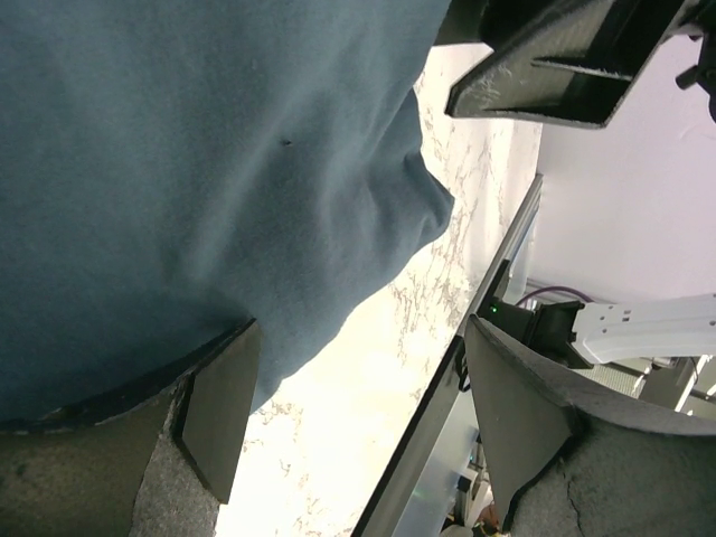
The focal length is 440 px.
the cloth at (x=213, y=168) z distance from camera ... 11 cm
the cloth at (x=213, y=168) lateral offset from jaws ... 4 cm left
